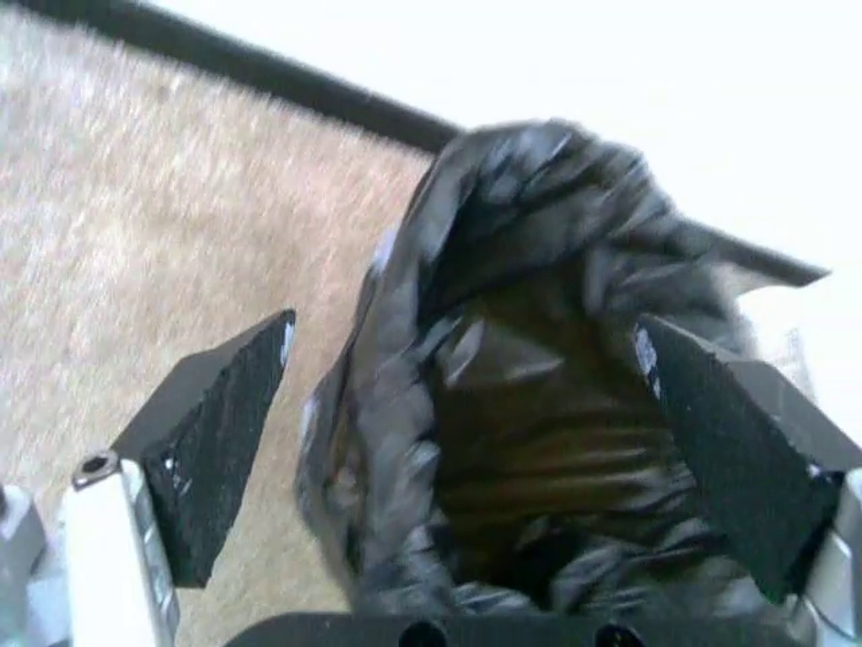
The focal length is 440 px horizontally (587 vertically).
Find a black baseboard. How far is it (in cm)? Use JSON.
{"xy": [288, 80], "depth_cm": 48.1}
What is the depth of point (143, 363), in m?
0.38
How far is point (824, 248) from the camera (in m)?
0.73
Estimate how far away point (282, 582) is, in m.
0.38
